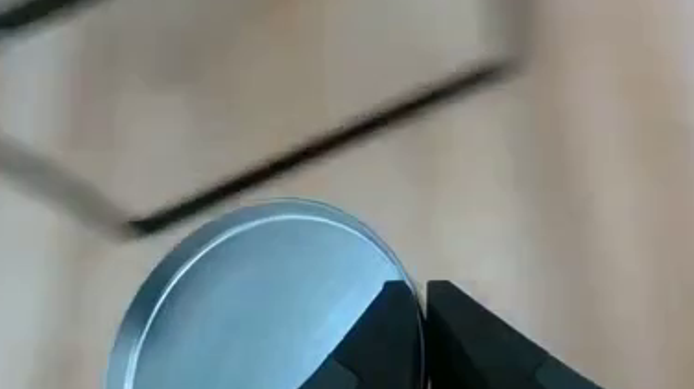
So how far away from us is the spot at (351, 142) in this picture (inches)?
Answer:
11.5 inches
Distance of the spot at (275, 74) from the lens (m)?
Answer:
0.314 meters
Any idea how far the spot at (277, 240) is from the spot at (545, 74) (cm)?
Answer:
20.0 centimeters
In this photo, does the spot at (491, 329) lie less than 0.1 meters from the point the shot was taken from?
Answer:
Yes
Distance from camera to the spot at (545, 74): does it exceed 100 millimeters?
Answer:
Yes
